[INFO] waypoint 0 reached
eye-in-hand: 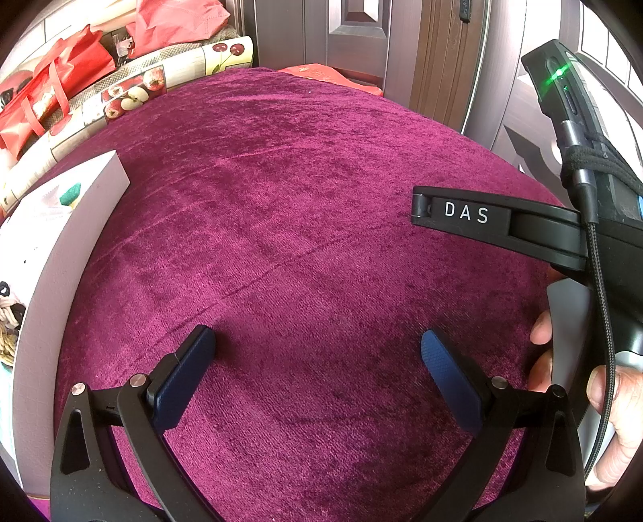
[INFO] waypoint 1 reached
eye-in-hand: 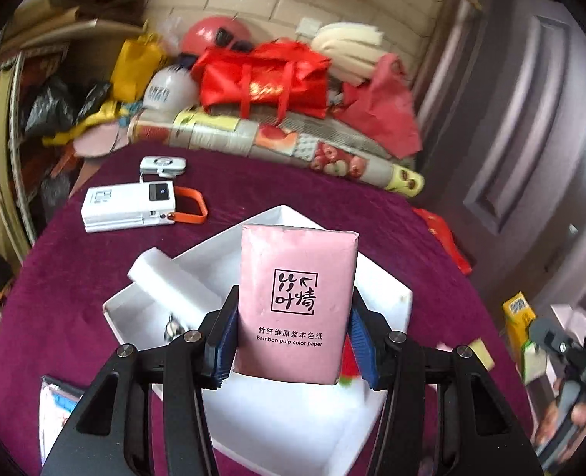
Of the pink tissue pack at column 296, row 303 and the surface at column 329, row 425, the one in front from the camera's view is the pink tissue pack at column 296, row 303.
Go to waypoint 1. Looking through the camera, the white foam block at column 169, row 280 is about 17.8 cm away.
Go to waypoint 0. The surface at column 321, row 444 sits 8.2 cm from the camera.
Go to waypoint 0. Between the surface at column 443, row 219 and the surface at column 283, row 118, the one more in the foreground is the surface at column 443, row 219.
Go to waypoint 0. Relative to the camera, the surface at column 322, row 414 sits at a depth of 8.9 cm.
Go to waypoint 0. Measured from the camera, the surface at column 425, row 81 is 32.9 cm away.
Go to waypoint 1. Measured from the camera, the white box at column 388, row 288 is 33.0 cm away.
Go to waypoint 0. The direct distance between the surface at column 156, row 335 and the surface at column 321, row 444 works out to 9.6 cm.
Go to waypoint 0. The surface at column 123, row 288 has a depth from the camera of 12.0 cm.
